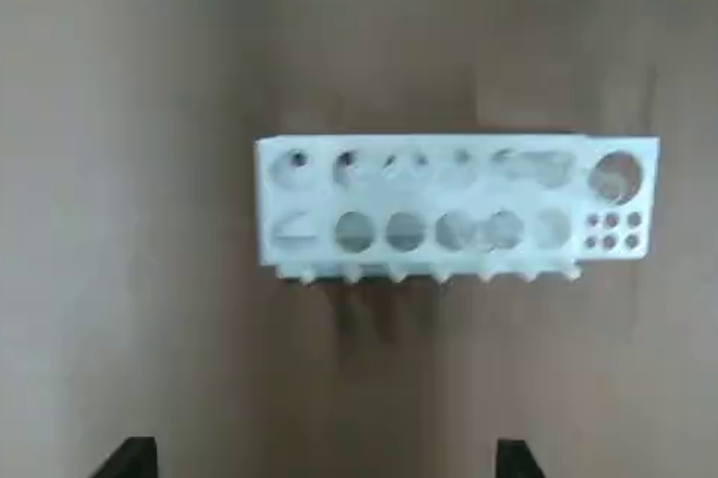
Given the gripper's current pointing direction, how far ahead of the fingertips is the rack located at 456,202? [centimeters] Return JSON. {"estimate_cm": 16.6}
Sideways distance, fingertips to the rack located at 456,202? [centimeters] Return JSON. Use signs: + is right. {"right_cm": 5.7}
